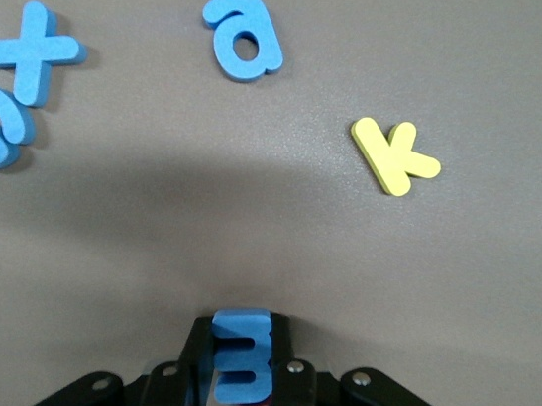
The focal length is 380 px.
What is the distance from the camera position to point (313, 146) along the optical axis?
0.151 m

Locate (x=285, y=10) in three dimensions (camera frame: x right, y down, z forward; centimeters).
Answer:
(0.6, -7.5, 14.7)

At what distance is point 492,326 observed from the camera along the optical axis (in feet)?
0.521

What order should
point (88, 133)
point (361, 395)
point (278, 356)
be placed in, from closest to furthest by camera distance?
point (361, 395), point (278, 356), point (88, 133)

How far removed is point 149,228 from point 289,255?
0.057 m

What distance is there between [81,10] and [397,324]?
176mm

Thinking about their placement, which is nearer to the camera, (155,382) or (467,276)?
(155,382)

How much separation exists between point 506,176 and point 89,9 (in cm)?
17.7

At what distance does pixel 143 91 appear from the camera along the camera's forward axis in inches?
5.81

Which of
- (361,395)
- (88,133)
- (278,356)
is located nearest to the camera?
(361,395)

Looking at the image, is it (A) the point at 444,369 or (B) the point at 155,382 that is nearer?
(B) the point at 155,382

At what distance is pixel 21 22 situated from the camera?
0.473 feet

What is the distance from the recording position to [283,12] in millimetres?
147

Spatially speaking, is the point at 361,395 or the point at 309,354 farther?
the point at 309,354

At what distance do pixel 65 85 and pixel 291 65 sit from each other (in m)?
0.088

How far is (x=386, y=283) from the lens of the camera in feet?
0.512

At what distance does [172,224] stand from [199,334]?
4.3cm

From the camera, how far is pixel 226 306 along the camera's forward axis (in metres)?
0.155

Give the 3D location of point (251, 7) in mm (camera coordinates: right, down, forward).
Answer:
(-7, -72, 140)

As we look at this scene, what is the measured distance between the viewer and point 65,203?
0.150 metres

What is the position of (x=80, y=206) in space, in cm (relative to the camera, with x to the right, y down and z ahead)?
(-7.5, 0.1, 15.0)

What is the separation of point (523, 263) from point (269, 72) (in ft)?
0.423

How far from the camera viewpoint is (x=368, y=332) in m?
0.157
